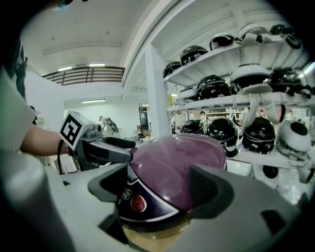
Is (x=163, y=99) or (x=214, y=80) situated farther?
(x=163, y=99)

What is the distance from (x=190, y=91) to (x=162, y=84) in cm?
45.4

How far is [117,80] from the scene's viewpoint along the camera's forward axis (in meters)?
2.764

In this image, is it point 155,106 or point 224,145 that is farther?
point 155,106

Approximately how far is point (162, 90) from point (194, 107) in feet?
1.783

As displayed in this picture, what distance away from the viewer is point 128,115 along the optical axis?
14.120ft

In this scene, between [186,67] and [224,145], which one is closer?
[224,145]

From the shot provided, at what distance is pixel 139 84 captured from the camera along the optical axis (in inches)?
112.20

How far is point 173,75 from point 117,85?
120.93 inches

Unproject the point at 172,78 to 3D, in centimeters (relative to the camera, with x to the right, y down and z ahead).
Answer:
(18.9, -64.2, 88.2)

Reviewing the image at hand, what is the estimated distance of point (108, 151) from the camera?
0.123m

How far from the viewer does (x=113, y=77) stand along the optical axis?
2664mm

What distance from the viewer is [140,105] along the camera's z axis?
488.5 centimetres

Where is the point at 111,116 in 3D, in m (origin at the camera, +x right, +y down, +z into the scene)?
(-2.644, -0.606, 3.817)

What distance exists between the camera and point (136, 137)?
4557mm

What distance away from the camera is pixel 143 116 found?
5073mm

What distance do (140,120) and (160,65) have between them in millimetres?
4217
